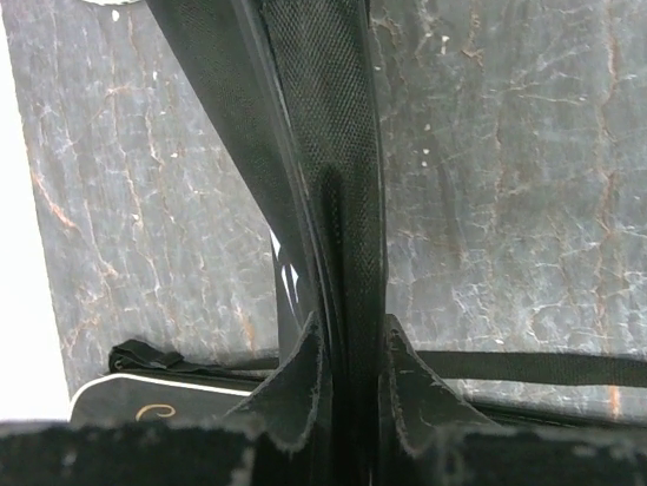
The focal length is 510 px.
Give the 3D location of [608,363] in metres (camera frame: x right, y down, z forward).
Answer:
(0.156, 0.066, 0.264)

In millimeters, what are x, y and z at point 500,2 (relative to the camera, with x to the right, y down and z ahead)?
(89, -120, 251)

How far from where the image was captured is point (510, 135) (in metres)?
0.27

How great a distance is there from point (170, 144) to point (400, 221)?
19.9 cm

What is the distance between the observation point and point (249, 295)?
40.4cm

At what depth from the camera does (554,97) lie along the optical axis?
0.814ft

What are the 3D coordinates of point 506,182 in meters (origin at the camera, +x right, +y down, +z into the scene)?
(0.100, -0.033, 0.273)

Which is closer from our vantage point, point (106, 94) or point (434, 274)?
point (434, 274)

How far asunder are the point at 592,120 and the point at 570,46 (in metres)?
0.04

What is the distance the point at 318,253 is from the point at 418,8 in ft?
0.74

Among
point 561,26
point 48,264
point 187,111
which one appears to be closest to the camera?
point 561,26

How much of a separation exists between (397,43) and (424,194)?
86 millimetres

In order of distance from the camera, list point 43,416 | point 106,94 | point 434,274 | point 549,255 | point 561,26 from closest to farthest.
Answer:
point 561,26 < point 549,255 < point 434,274 < point 106,94 < point 43,416

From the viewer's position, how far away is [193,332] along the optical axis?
0.46 meters

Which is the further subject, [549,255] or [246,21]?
[549,255]

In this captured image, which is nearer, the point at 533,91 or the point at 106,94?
the point at 533,91

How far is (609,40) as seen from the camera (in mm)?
229

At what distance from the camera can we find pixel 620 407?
269 mm

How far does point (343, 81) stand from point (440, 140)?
0.21m

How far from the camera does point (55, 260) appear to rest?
541 mm

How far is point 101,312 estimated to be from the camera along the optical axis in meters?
0.52

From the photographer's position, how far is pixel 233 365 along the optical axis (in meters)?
0.44

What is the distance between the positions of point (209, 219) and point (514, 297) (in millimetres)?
236
